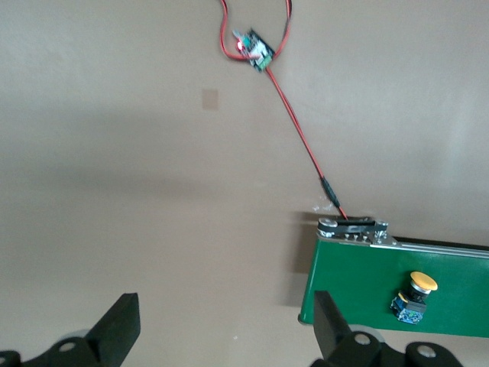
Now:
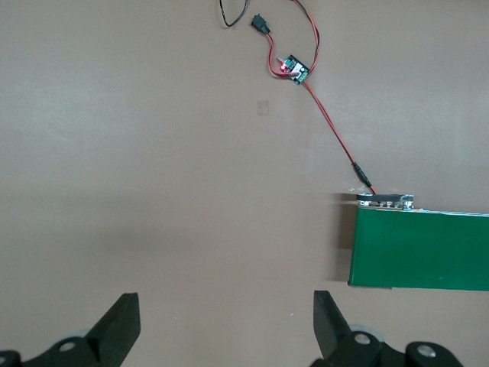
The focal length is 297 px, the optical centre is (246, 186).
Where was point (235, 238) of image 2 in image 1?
[172, 255]
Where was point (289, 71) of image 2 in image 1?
[248, 52]
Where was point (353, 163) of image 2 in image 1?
[321, 177]
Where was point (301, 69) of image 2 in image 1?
[263, 50]
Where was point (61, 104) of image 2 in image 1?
out of view
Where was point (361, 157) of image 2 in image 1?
[331, 170]
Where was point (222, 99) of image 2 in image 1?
[157, 84]
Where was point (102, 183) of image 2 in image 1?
[1, 183]
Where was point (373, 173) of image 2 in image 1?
[344, 191]
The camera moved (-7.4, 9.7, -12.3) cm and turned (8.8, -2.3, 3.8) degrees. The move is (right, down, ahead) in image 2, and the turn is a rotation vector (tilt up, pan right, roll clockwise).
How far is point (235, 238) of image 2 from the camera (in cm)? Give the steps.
Match in image 1: (172, 255)
Lens distortion: small
Without the rotation = (172, 255) rotated by (-8.8, 2.3, -3.8) degrees = (188, 309)
Shift in y = 309 − 238 = 71 px
Pixels from centre = 309 − 186 = 123 px
Depth = (focal length × move down − pixels from centre × move ahead) ÷ shift = (297 × 9.7 − 123 × (-12.3)) ÷ 71 = (2880.9 − (-1512.9)) ÷ 71 = 4393.8 ÷ 71 = 61.9 cm
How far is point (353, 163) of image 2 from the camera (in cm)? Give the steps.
Match in image 1: (321, 177)
Lens distortion: small
Without the rotation = (321, 177) rotated by (-8.8, 2.3, -3.8) degrees = (335, 217)
Shift in y = 217 − 163 = 54 px
Pixels from centre = 217 − 186 = 31 px
Depth = (focal length × move down − pixels from centre × move ahead) ÷ shift = (297 × 9.7 − 31 × (-12.3)) ÷ 54 = (2880.9 − (-381.3)) ÷ 54 = 3262.2 ÷ 54 = 60.4 cm
